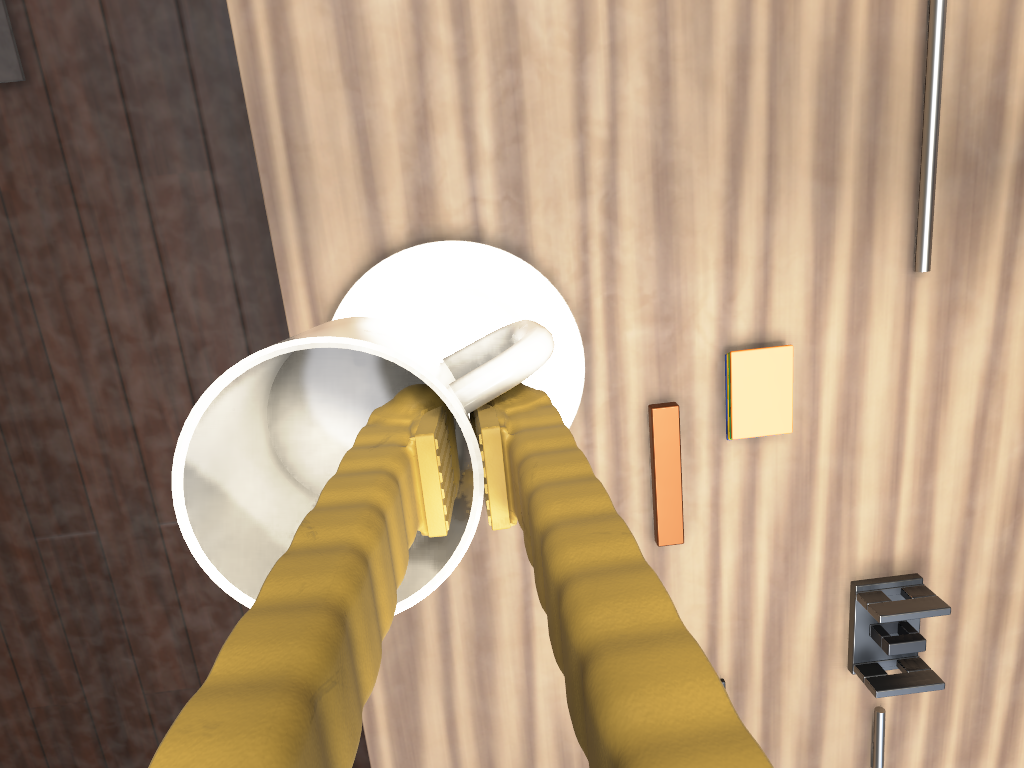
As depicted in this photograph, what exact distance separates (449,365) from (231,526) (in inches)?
3.73

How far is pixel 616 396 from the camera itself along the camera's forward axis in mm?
713

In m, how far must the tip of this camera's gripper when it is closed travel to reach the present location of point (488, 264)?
0.443

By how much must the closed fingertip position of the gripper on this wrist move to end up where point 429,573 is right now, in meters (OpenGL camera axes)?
(-0.009, -0.037, 0.026)

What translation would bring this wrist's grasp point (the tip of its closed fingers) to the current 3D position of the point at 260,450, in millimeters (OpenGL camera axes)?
(-80, -6, -29)

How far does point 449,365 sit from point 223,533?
0.098 metres

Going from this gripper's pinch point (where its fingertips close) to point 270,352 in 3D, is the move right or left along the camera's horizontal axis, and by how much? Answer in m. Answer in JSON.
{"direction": "left", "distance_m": 0.049}

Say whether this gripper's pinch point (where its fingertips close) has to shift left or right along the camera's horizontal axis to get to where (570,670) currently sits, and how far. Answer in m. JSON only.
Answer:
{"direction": "right", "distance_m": 0.026}

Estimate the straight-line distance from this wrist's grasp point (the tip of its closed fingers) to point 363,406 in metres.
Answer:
0.065

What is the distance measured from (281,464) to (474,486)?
116 millimetres

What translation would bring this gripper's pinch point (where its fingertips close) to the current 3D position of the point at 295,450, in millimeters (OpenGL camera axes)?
(-72, -7, -47)

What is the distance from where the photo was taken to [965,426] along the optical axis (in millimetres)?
746

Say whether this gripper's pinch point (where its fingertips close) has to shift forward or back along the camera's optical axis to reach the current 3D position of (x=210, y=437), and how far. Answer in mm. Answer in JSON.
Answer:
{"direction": "back", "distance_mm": 27}

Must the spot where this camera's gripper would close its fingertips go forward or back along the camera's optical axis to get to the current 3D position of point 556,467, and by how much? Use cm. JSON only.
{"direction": "back", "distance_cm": 6.6}

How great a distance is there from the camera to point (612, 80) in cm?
63.4

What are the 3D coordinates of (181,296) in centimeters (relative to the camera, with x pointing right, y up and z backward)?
(-69.8, 18.5, -144.1)

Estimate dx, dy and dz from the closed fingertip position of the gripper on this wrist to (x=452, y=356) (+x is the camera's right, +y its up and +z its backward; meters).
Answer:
(-0.007, 0.030, -0.030)

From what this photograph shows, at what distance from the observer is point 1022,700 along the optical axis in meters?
0.847

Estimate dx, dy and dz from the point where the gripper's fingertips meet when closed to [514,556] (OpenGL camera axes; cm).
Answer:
(1.9, -17.1, -52.2)

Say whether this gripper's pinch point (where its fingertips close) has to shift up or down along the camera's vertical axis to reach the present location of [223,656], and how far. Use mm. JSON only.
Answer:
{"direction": "down", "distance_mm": 22}
